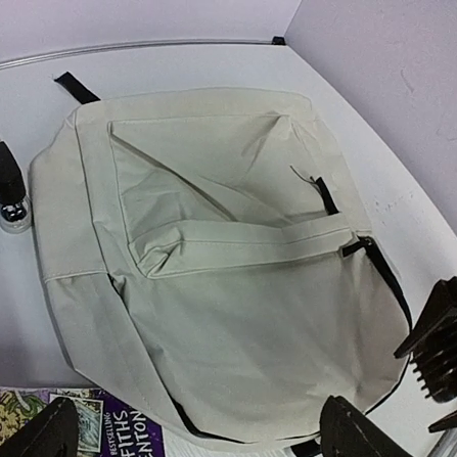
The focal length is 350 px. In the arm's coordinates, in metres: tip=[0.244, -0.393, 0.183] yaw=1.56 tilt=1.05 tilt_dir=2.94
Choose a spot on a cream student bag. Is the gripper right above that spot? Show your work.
Cream student bag: at (223, 277)
Spot straight below the gripper: (136, 426)
Error right in the image ≈ 0.071 m
Error up in the image ≈ 0.133 m
Image right, in the arm's axes = (cos(yaw), sin(yaw)) = (cos(1.56), sin(1.56)) = (0.011, 1.000)
Image up, in the arm's axes = (-sin(yaw), cos(yaw)) = (-1.000, 0.011)
Move = error right × image right + error up × image up = 0.071 × (0.011, 1.000) + 0.133 × (-1.000, 0.011) = (-0.132, 0.072) m
Goal = tip + move = (0.244, -0.393) + (-0.132, 0.072) = (0.112, -0.321) m
Distance to move = √((-0.132)² + 0.072²) = 0.150 m
Lined up (within 0.02 m)? 0.150 ≥ 0.02, so no
